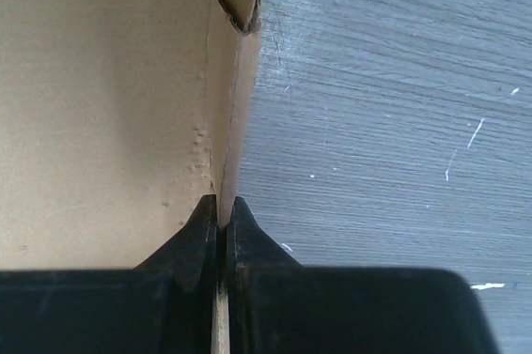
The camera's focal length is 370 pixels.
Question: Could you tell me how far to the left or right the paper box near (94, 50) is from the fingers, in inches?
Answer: Probably 1.7 in left.

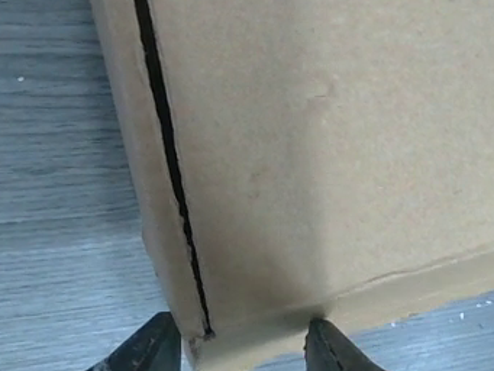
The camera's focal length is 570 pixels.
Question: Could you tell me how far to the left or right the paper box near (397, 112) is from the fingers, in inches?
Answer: Probably 1.4 in right.

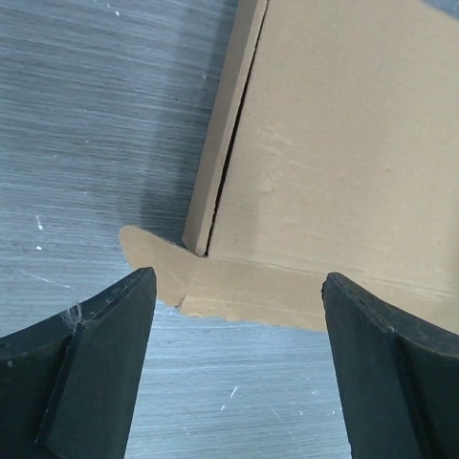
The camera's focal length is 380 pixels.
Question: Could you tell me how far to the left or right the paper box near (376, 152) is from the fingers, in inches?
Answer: Probably 3.5 in right.

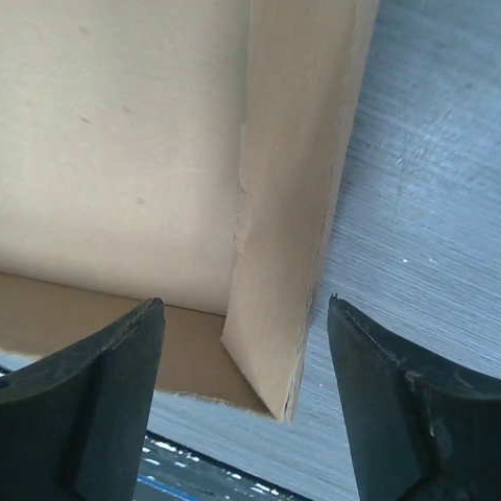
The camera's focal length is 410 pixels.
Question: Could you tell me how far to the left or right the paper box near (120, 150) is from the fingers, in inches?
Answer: Probably 2.4 in left.

